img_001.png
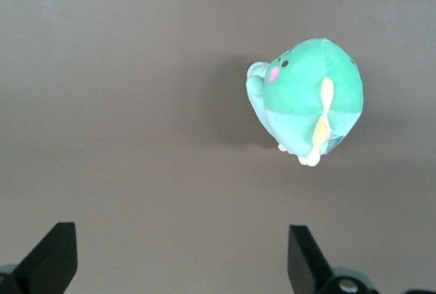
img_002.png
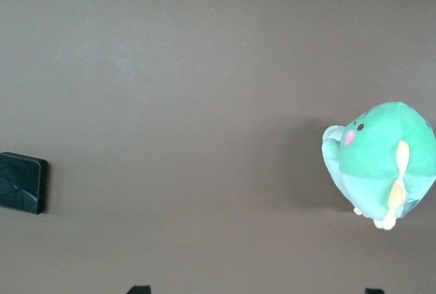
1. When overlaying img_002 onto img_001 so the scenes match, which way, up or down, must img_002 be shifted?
up
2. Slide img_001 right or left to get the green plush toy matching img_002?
right
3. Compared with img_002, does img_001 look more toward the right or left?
right
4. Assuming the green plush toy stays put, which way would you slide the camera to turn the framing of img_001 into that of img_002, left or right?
left
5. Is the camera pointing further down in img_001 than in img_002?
yes
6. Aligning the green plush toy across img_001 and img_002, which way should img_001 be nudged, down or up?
down
